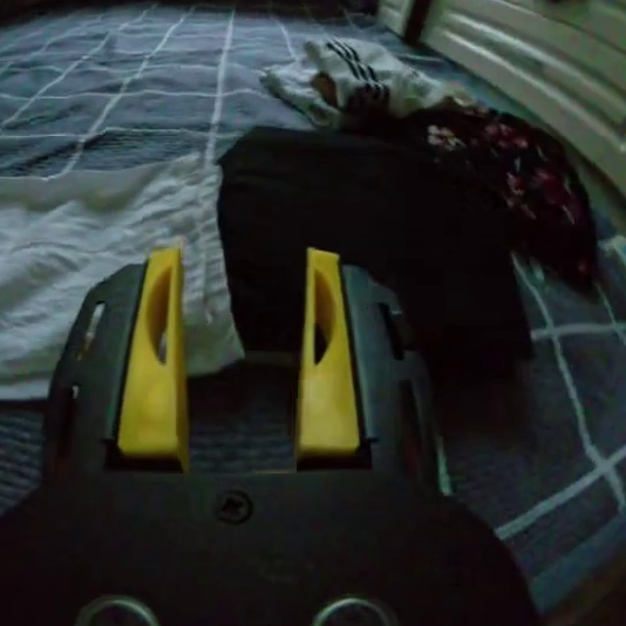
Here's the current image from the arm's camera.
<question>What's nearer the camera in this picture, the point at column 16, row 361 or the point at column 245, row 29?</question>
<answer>the point at column 16, row 361</answer>
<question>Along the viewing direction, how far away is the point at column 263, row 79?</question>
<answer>65.9 cm</answer>
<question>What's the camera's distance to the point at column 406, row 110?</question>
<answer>55.1 cm</answer>
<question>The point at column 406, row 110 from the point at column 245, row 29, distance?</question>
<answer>96.1 cm</answer>
